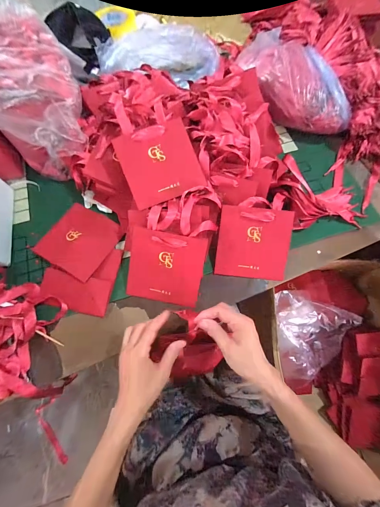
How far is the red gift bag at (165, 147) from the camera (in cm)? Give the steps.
Opposite edges: (119, 95), (163, 202)
Physical size ≈ 22.0 cm
Size in pixels = sqrt((163 - 119)^2 + (202 - 95)^2) = 116 px
Focal length ≈ 230 px
Depth = focal length * physical size / size in pixels = 230 * 22.0 / 116 = 43.6 cm
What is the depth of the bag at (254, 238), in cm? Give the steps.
Opposite edges: (254, 196), (254, 278)
Physical size ≈ 16.5 cm
Size in pixels = 278 - 196 = 82 px
Depth = focal length * physical size / size in pixels = 230 * 16.5 / 82 = 46.3 cm
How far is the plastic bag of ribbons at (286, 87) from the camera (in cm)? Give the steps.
Opposite edges: (262, 31), (330, 134)
Physical size ≈ 30.2 cm
Size in pixels = sqrt((330 - 262)^2 + (134 - 31)^2) = 123 px
Depth = focal length * physical size / size in pixels = 230 * 30.2 / 123 = 56.5 cm
